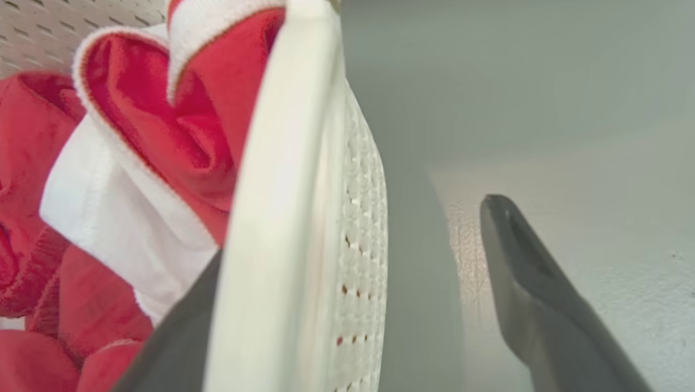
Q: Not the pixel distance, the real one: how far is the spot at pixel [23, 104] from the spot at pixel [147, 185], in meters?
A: 0.109
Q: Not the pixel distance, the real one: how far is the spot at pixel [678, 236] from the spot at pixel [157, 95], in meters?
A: 0.209
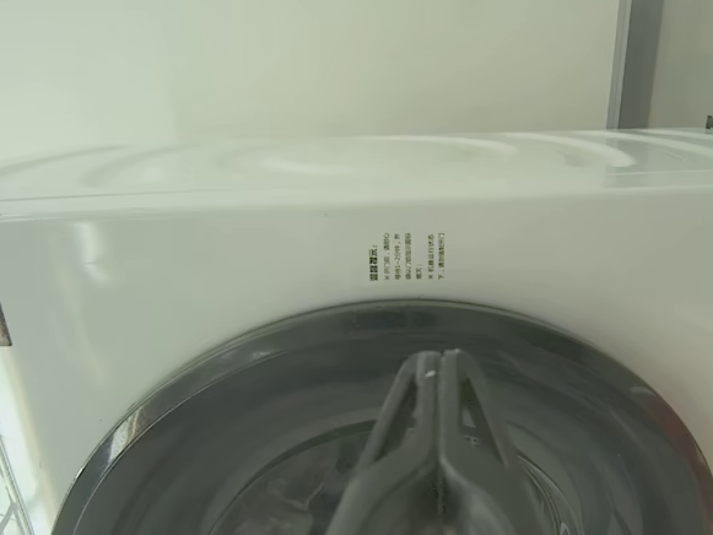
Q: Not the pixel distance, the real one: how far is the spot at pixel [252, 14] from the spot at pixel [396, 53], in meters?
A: 0.207
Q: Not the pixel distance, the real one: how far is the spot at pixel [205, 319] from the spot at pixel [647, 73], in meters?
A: 0.869
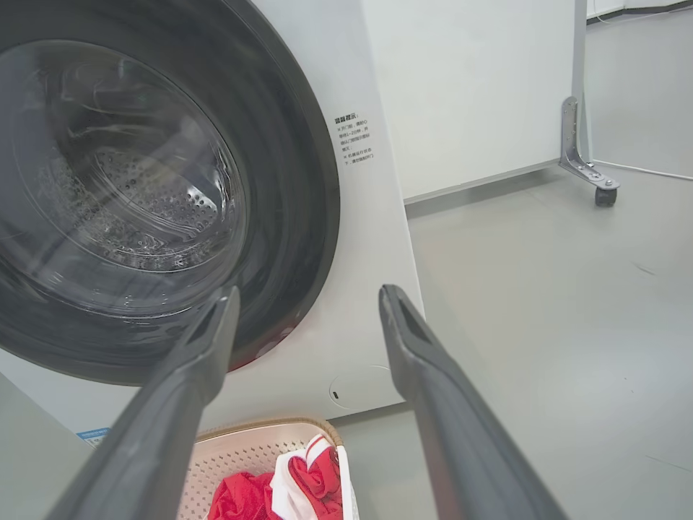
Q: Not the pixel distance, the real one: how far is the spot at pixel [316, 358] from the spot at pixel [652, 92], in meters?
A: 1.720
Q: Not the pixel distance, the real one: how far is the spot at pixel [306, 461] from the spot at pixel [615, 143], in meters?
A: 1.369
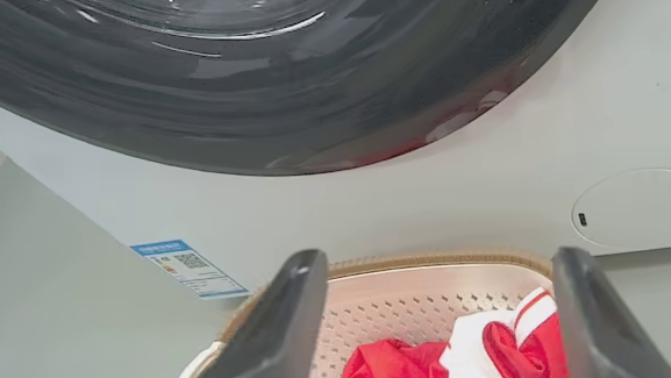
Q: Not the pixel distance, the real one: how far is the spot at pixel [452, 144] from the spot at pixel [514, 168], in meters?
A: 0.052
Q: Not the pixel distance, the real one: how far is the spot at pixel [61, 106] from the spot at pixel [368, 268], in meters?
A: 0.243
